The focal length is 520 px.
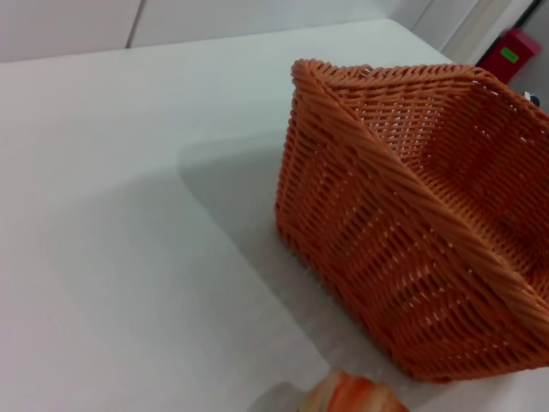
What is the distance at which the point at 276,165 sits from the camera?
14.99 inches

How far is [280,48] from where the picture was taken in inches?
21.68

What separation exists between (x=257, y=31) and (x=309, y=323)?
36.3cm

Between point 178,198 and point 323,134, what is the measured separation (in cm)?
9.9

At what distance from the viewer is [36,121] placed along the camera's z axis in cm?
29.9

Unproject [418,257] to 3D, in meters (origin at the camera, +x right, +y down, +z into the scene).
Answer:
(0.067, 0.022, 0.235)

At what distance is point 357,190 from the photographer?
0.833ft

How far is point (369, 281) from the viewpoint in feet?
0.883

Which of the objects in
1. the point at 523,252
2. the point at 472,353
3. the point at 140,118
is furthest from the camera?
the point at 523,252

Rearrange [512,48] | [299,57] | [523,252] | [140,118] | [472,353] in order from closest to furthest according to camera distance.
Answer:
1. [472,353]
2. [140,118]
3. [523,252]
4. [299,57]
5. [512,48]

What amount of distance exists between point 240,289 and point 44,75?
18.7 centimetres

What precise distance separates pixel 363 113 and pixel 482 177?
0.540 ft

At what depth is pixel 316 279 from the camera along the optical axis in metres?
0.309

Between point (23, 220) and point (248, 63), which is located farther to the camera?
point (248, 63)

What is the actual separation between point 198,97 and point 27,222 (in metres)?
0.189

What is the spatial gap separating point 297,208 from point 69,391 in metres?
0.148

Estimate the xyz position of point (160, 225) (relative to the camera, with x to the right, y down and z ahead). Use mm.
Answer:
(-59, 9, 284)

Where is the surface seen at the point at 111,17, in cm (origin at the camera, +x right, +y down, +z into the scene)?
(-11.0, -13.4, 36.9)

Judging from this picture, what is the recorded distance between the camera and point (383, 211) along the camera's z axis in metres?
0.244

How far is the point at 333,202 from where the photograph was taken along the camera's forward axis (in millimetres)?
269

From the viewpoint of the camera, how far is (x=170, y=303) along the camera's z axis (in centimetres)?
24.9

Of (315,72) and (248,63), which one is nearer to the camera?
(315,72)

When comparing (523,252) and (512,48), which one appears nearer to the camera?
(523,252)
